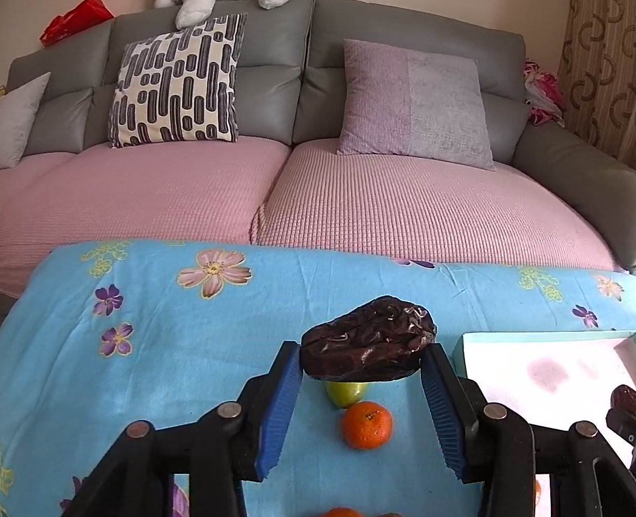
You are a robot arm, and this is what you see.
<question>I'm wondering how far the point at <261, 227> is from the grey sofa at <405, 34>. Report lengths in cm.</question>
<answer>78</answer>
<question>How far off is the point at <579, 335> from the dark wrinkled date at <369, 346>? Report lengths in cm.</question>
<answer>32</answer>
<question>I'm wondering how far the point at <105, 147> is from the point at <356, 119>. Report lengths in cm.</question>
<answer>70</answer>
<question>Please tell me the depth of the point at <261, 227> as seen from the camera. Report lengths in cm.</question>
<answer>50</answer>
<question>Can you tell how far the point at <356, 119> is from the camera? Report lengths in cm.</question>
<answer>70</answer>
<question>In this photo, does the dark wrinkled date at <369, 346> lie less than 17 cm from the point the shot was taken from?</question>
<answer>yes</answer>
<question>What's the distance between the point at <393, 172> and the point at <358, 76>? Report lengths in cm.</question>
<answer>33</answer>
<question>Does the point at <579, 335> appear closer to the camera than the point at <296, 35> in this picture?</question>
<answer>yes</answer>
